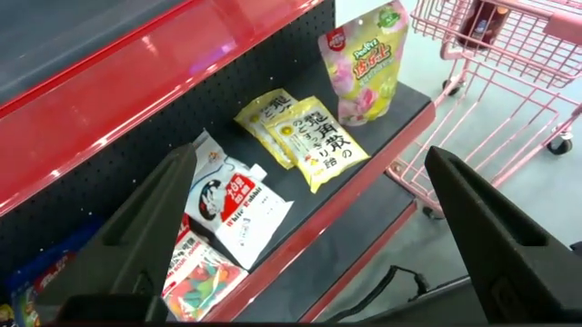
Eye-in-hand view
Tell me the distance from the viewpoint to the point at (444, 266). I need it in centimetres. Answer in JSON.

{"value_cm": 90.5}

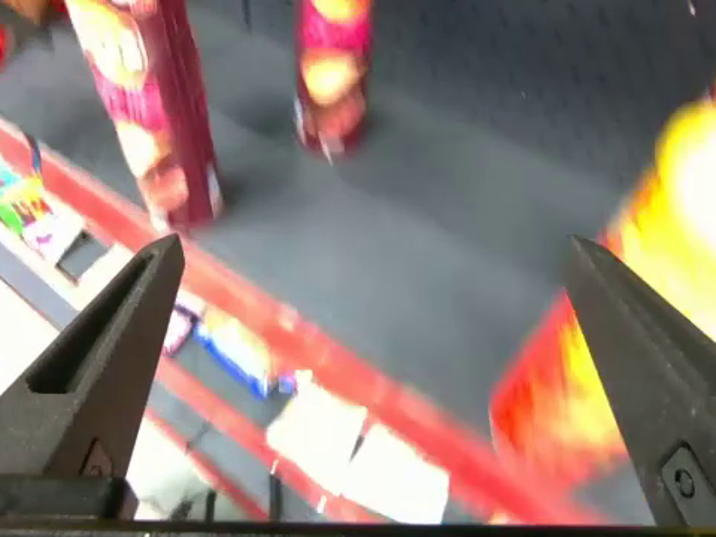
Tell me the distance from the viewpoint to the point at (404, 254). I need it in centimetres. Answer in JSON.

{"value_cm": 39.1}

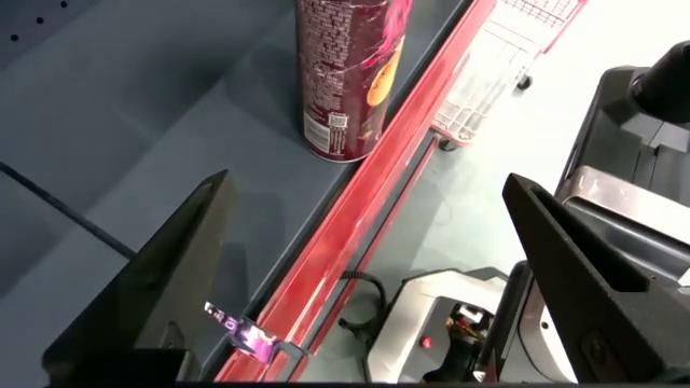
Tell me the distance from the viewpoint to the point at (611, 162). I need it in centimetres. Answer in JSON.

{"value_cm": 44.5}

